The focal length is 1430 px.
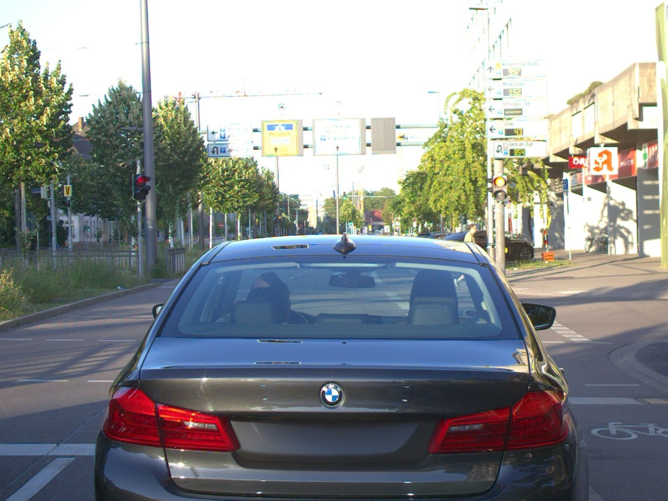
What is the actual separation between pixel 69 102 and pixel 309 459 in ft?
99.7

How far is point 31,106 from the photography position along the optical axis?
34302 mm

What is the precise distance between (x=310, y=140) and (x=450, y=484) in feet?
232

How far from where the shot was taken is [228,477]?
463 cm

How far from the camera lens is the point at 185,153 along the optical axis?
61783 millimetres

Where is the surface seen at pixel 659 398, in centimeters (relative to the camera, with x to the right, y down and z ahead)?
(295, 133, 1299)

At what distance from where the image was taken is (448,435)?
15.0 ft

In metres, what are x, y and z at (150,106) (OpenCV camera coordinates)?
(-6.62, -5.17, 51.69)

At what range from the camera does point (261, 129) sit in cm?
7516

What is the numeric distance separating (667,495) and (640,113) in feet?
138

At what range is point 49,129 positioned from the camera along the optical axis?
1343 inches

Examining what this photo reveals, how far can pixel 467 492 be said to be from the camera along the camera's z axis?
459cm

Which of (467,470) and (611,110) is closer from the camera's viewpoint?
(467,470)

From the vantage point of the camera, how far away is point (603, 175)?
67.1 metres

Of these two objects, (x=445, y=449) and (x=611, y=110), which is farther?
(x=611, y=110)

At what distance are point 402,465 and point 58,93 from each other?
30.9m

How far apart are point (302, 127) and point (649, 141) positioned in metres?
24.3

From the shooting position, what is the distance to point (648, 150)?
56.0 m

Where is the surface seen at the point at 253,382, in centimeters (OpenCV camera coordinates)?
(-26, 43, 465)

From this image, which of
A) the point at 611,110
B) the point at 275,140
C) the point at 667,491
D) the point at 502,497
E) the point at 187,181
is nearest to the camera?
the point at 502,497

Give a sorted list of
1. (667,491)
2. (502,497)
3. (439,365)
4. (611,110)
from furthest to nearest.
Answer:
(611,110), (667,491), (439,365), (502,497)

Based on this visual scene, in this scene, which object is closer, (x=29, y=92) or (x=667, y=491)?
(x=667, y=491)

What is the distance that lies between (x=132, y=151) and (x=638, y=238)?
23491 millimetres
